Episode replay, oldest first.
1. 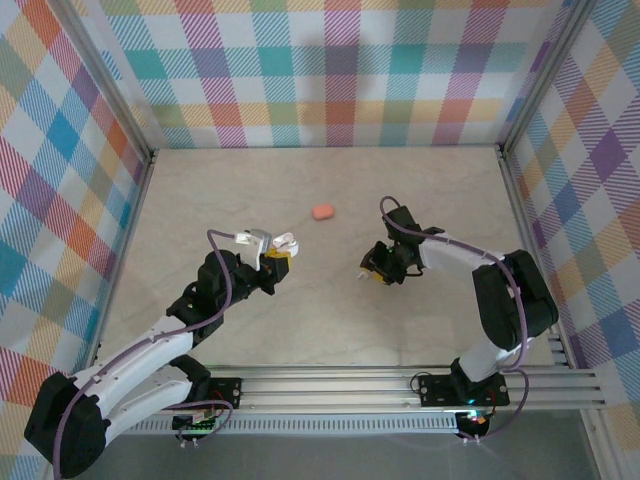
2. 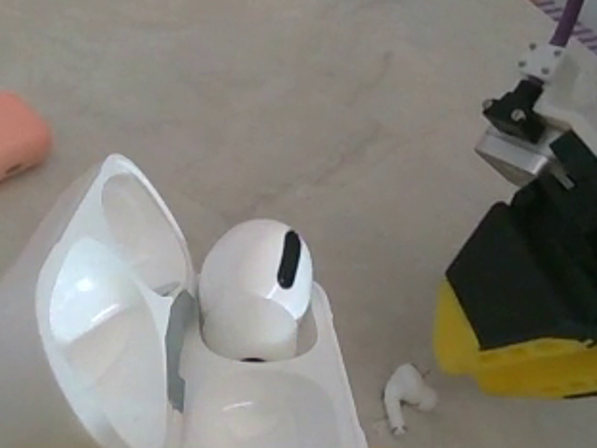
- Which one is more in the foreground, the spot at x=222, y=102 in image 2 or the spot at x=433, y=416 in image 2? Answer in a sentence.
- Looking at the spot at x=222, y=102 in image 2 and the spot at x=433, y=416 in image 2, what sits nearer the lens is the spot at x=433, y=416 in image 2.
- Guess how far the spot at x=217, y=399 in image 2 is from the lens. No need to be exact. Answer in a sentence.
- The depth of the spot at x=217, y=399 in image 2 is 8 cm.
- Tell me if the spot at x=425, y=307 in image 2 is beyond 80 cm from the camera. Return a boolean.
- false
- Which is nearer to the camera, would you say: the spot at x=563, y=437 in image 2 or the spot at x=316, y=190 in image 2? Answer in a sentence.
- Comparing the spot at x=563, y=437 in image 2 with the spot at x=316, y=190 in image 2, the nearer to the camera is the spot at x=563, y=437 in image 2.
